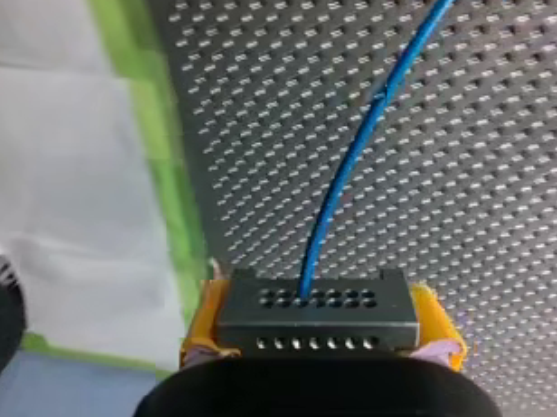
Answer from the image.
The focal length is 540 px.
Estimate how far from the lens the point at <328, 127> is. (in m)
0.464 m
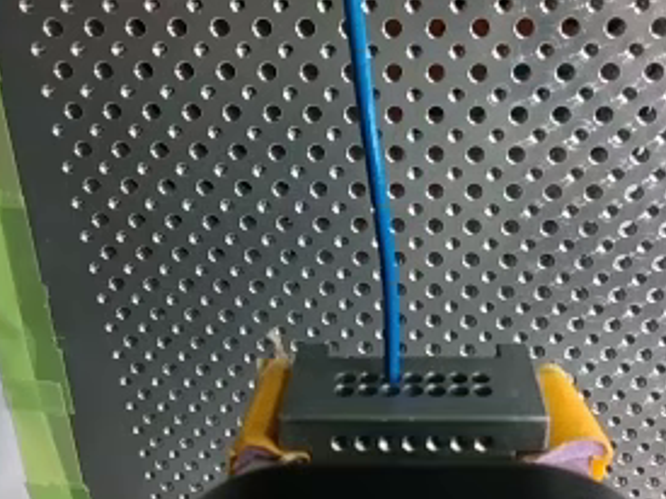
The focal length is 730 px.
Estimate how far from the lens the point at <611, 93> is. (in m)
0.336 m
